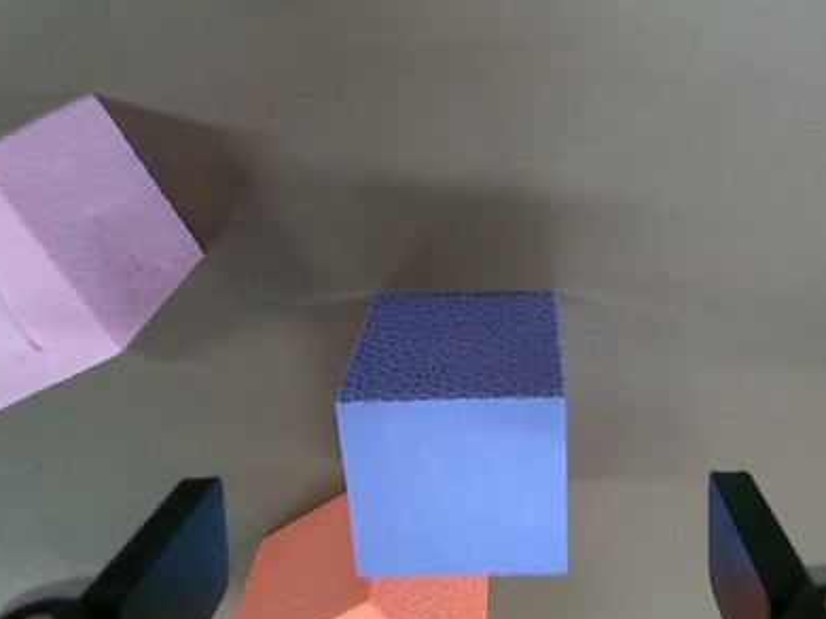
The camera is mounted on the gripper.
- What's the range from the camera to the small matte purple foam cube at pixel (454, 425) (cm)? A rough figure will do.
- 22 cm
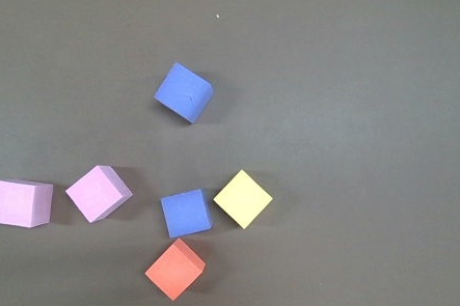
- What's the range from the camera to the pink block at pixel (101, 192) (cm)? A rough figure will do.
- 58 cm
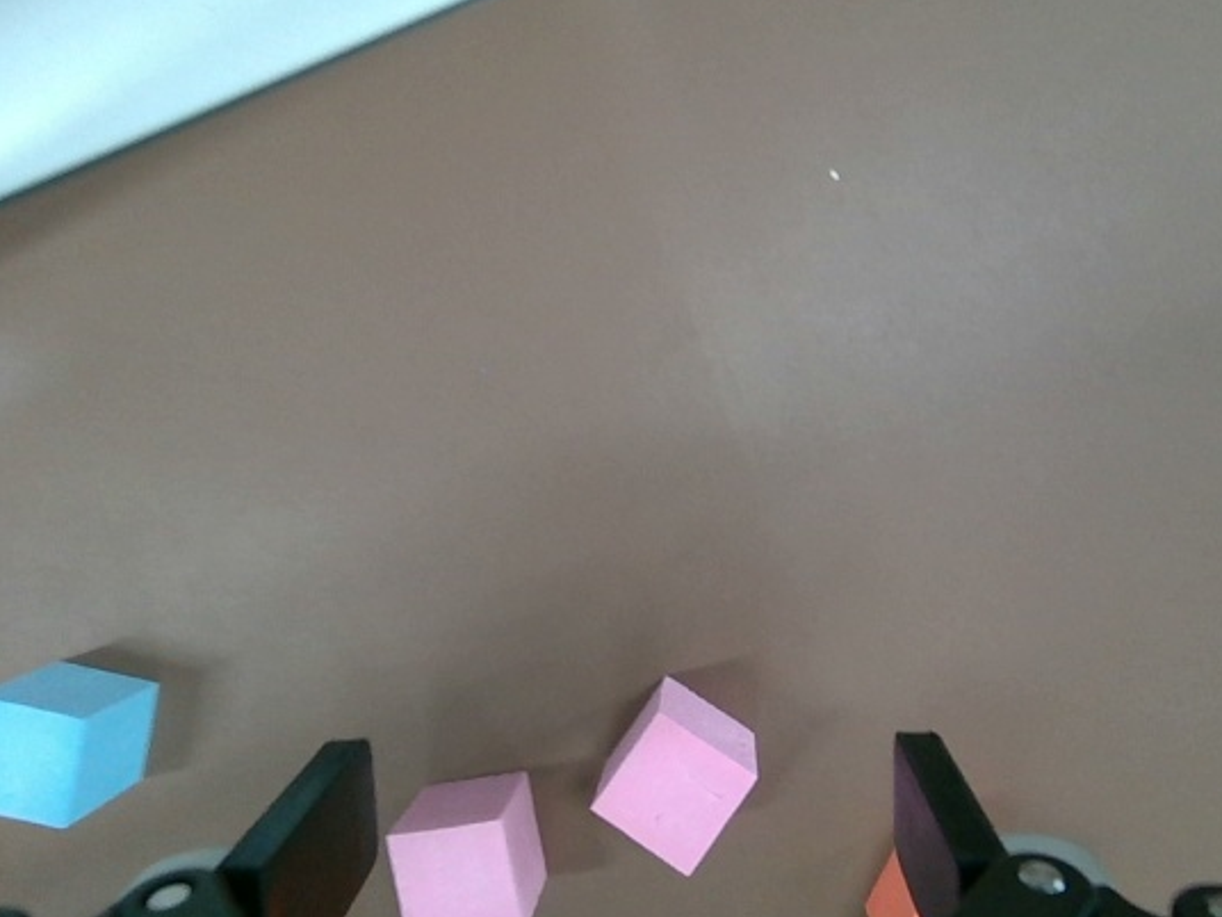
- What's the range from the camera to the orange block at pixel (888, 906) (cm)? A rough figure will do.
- 47 cm
